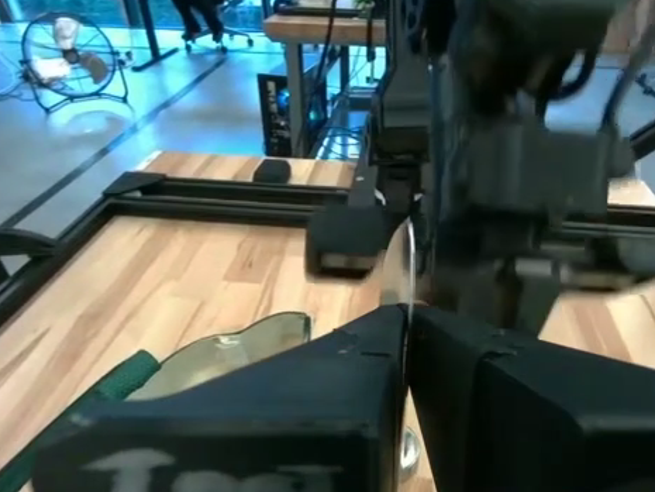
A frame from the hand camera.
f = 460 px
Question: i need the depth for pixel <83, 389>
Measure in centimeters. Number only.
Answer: 38.6

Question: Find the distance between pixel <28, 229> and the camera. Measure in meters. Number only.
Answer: 2.168

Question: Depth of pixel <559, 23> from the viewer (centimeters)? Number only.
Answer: 16.9

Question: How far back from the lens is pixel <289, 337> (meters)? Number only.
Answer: 0.243

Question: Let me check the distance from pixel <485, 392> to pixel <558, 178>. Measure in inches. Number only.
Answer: 5.1

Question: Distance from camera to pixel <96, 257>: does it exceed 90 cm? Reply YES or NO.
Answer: NO.

